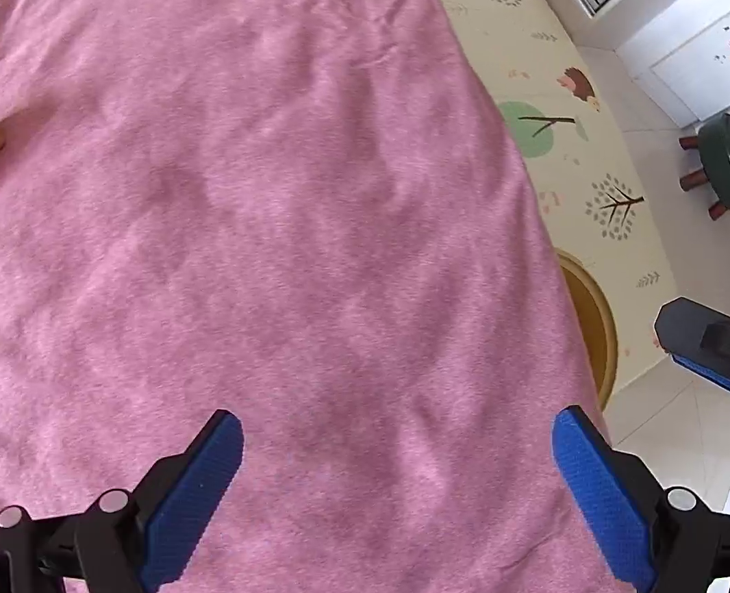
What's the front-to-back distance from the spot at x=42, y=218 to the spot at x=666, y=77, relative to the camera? 0.809 m
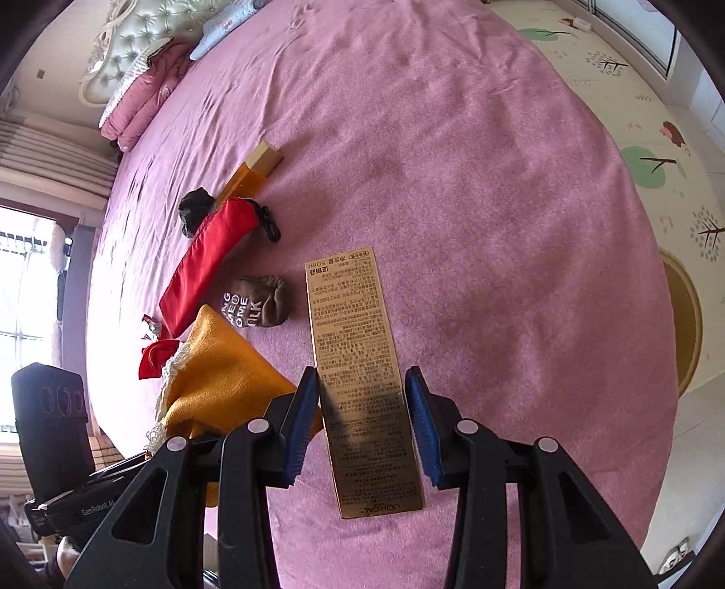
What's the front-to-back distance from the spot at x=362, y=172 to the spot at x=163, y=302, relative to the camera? 0.066 m
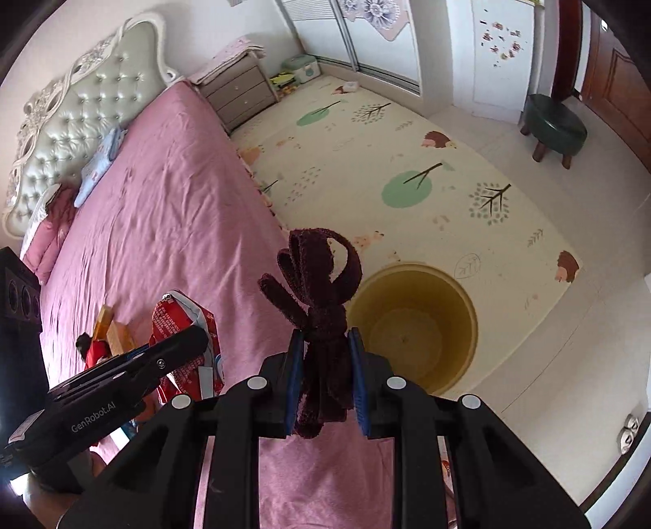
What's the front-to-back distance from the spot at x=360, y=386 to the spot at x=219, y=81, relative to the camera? 1.028 m
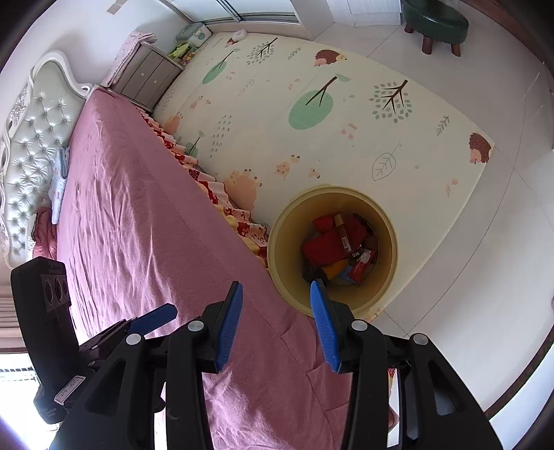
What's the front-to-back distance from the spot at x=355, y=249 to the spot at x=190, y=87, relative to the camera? 0.491 m
